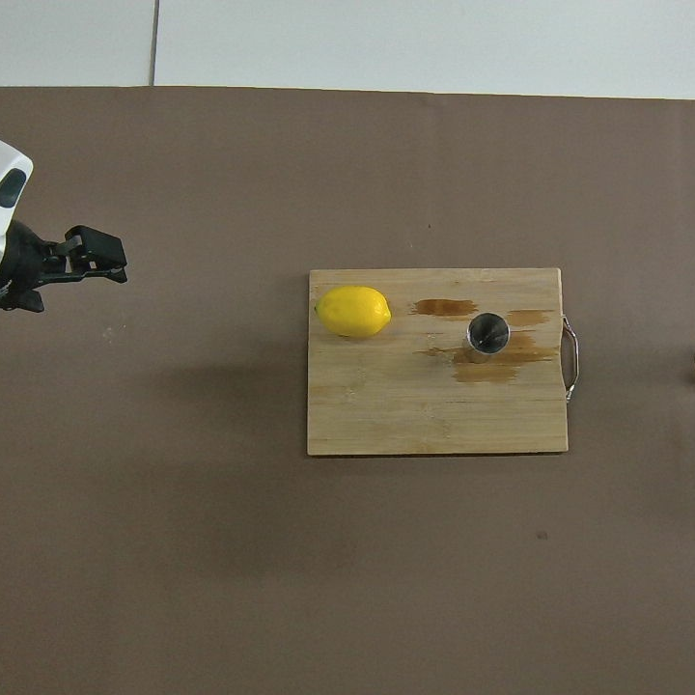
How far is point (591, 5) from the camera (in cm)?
96.6
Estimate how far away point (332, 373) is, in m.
0.857
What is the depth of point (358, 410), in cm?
85.2
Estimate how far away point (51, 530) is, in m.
0.832
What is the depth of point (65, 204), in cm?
89.6
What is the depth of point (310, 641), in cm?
82.5
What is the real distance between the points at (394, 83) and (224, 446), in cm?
55.1
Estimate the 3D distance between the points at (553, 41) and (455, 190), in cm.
26.6
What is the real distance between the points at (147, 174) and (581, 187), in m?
0.599
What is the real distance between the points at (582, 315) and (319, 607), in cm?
50.9
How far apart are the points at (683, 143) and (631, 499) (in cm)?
49.8
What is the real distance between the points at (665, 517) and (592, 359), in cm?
22.4
